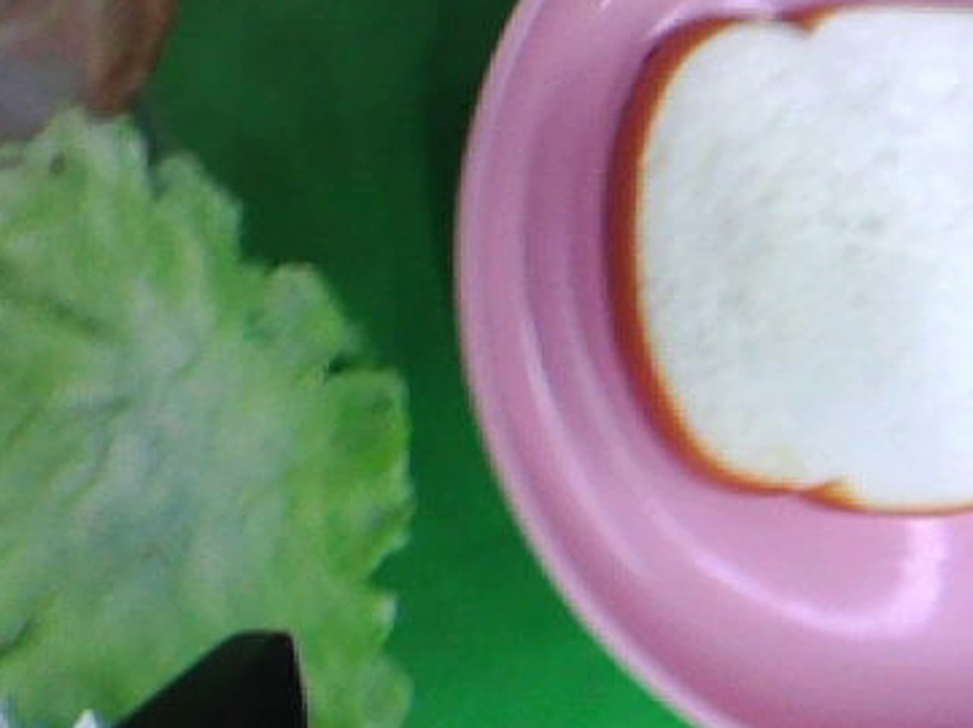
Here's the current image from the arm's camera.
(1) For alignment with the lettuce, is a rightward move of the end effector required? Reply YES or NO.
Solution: NO
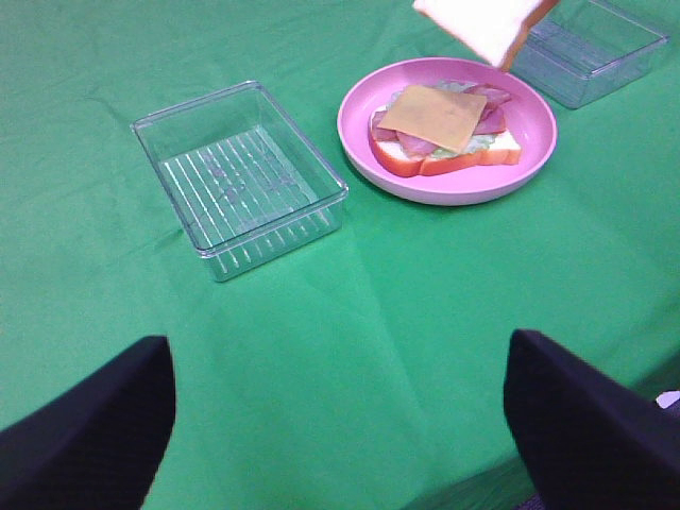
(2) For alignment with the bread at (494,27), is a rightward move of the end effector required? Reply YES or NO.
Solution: YES
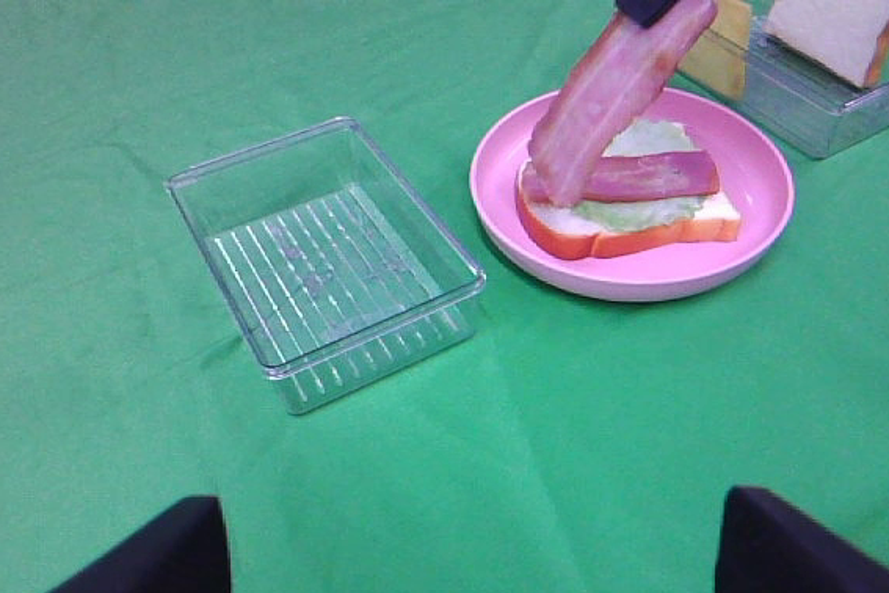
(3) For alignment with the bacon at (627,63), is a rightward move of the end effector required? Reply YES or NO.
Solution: YES
